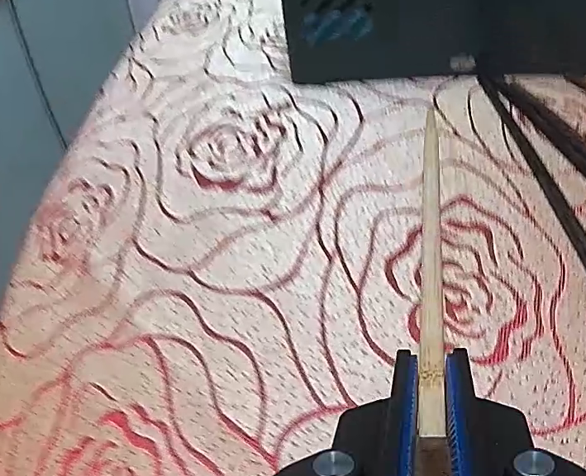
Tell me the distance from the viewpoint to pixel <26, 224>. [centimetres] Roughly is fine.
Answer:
74 centimetres
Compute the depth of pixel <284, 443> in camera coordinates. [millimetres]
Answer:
151 millimetres
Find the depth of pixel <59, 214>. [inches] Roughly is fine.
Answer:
10 inches
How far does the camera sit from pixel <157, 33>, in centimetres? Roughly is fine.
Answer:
41 centimetres
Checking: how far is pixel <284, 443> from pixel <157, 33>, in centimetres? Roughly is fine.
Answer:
38 centimetres
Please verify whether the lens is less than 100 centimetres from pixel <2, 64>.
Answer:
yes
